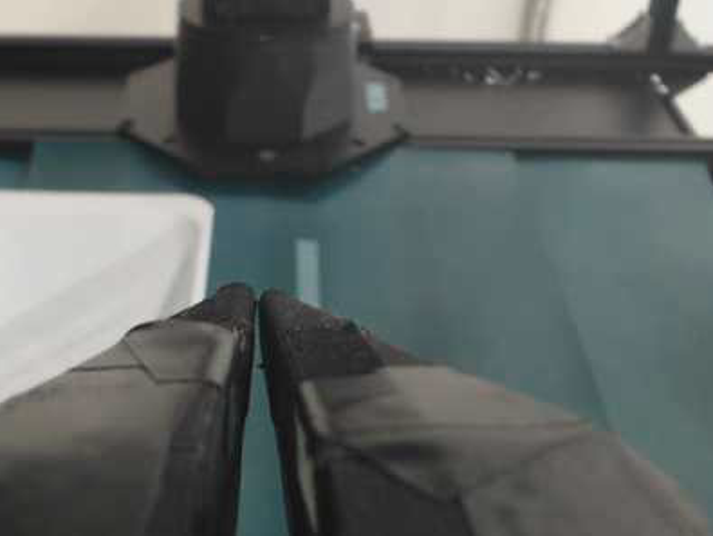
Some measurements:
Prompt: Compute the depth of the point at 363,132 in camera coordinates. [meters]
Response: 0.80 m

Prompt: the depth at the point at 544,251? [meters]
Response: 0.70 m

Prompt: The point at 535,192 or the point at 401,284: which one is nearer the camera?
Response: the point at 401,284

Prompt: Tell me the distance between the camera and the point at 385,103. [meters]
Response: 0.84 m

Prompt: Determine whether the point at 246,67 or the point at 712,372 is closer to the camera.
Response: the point at 712,372

